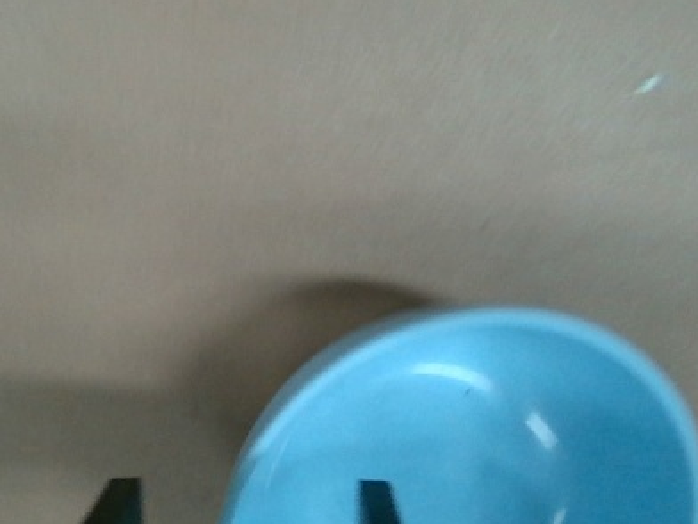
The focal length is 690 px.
Q1. Estimate the distance between the camera and the surface at (476,319).
A: 181 mm
B: 352 mm
C: 685 mm
A1. A: 181 mm

Q2. Estimate the distance between the camera and the blue bowl @ (497,473).
A: 215 mm
B: 808 mm
C: 417 mm
D: 1568 mm
A2. A: 215 mm

Q3. Estimate the distance between the camera and the surface at (593,188).
A: 221 mm
B: 126 mm
A3. A: 221 mm

Q4. Estimate the distance between the camera and the surface at (170,416).
A: 562 mm
B: 339 mm
C: 932 mm
D: 205 mm
A4. D: 205 mm

